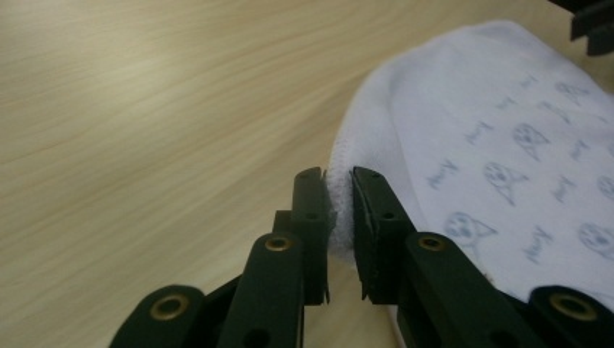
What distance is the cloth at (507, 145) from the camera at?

0.215 m

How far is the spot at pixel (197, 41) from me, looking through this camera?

0.221 m

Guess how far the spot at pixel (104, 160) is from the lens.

0.152 m

